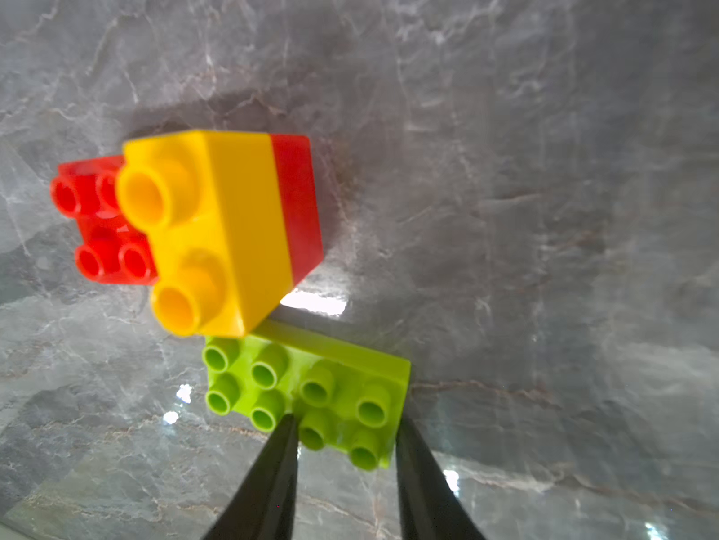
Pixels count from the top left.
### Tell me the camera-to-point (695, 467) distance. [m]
0.082

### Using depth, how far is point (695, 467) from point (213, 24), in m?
0.158

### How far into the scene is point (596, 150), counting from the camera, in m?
0.064

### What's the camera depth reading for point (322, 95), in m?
0.072

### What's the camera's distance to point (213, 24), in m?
0.072

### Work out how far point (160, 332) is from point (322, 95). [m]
0.099

